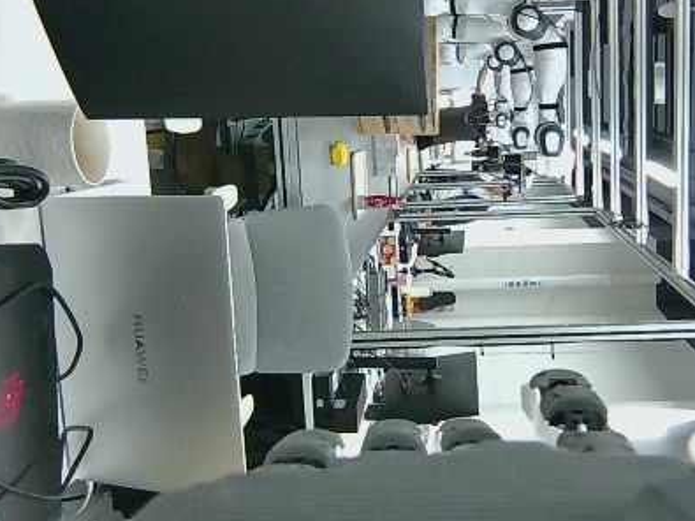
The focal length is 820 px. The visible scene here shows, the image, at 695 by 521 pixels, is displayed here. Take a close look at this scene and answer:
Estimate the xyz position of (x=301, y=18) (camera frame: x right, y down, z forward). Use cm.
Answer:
(-3.8, -20.1, 68.0)

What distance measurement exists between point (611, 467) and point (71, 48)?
2.370 ft

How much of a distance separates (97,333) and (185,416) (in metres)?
0.12

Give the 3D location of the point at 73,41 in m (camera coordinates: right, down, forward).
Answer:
(-0.239, -0.191, 0.731)

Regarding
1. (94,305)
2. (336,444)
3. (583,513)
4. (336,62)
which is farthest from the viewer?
(94,305)

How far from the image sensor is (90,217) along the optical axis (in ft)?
2.68

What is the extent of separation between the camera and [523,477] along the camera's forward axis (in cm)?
10.2

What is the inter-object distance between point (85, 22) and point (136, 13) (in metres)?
0.05

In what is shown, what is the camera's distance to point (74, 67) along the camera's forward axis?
29.60 inches

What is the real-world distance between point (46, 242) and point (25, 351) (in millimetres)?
119

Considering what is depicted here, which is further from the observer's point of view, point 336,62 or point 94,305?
point 94,305

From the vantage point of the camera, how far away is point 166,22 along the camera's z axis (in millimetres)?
699

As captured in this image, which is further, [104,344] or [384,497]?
[104,344]

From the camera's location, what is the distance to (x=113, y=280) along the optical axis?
82.6cm

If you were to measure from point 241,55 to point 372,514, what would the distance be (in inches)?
25.93

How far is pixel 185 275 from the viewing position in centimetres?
80.3

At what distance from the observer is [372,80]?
28.43 inches

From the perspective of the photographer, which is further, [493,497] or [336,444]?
[336,444]

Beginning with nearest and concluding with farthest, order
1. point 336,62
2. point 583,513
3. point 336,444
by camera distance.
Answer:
point 583,513 < point 336,444 < point 336,62

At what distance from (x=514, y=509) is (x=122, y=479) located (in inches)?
33.20

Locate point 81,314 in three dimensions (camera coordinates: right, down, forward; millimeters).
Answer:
(-263, 53, 839)

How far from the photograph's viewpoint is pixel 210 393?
831mm

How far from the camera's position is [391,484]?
0.342 ft
